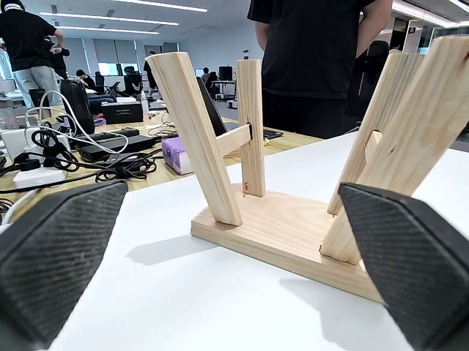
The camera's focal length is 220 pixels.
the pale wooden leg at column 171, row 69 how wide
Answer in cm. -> 3.6 cm
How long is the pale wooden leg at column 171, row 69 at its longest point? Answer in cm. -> 20.1 cm
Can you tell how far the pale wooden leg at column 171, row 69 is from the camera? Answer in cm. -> 19.1 cm
